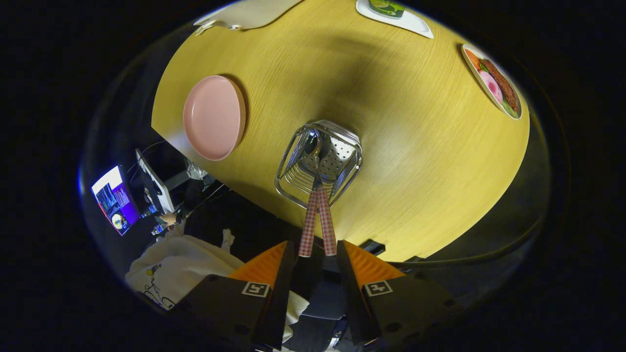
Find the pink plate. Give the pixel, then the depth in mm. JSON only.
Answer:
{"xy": [214, 117], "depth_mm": 257}

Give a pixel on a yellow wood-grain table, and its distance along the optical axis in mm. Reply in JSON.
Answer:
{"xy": [416, 146], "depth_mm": 207}

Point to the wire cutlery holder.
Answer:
(324, 163)

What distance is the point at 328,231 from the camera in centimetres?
14.1

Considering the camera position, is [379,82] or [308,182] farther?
[308,182]

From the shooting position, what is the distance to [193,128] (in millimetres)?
275

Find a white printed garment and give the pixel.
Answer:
(171,274)

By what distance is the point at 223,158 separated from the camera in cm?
28.1

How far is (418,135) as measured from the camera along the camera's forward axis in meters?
0.20

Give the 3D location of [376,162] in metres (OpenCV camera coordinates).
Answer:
(0.093, -0.036, 0.238)

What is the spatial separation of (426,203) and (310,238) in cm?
23.8

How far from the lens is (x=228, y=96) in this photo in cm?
22.7

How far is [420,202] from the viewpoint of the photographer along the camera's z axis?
0.25 meters

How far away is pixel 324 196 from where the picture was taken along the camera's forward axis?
0.514 ft

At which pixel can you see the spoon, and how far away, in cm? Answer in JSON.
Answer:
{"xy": [326, 225], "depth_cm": 14.4}

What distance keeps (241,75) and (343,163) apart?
0.27 metres

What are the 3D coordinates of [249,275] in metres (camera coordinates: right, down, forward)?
(-0.043, 0.067, 0.077)

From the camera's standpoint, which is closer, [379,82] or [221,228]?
[379,82]

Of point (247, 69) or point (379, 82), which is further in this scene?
point (247, 69)

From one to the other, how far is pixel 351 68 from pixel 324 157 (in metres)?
0.17

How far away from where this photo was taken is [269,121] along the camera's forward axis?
24.4 centimetres

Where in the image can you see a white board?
[249, 12]

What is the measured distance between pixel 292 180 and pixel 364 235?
205 mm
